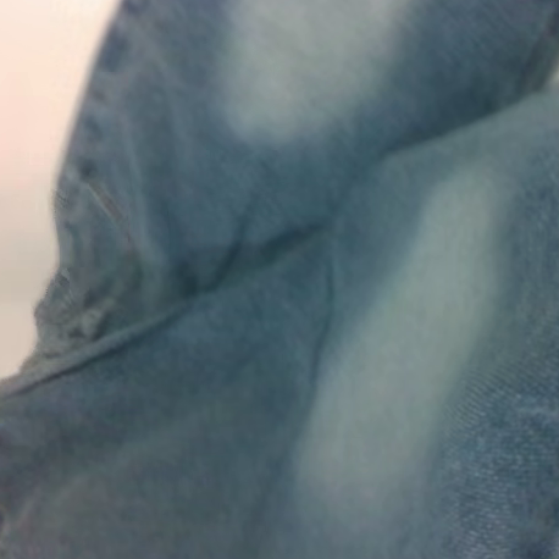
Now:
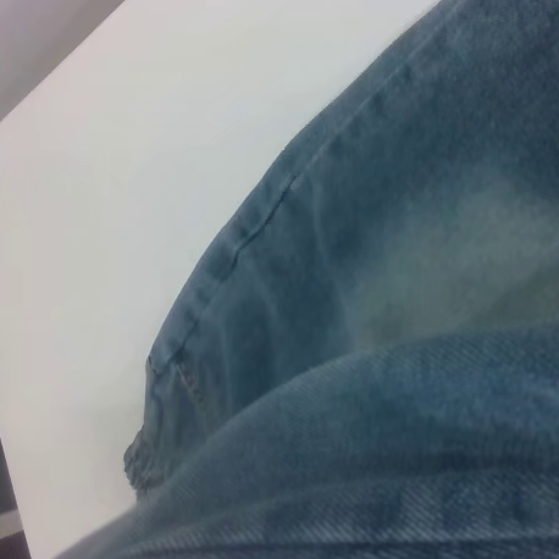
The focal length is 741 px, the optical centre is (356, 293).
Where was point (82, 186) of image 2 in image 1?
out of view
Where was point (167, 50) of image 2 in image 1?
out of view
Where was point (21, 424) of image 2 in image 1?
out of view
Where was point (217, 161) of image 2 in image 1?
out of view
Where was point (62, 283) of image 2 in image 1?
out of view
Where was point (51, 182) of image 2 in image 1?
out of view
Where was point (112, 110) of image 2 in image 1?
out of view
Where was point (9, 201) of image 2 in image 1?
out of view
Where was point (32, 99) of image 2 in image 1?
out of view
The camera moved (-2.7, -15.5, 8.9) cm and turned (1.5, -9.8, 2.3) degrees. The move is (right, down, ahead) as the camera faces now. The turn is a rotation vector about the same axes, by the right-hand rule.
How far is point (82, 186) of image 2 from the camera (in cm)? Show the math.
In image 1: out of view, so can't triangulate
Estimated depth ≈ 54.4 cm
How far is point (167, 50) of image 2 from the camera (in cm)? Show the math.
In image 1: out of view, so can't triangulate
Estimated depth ≈ 44.0 cm
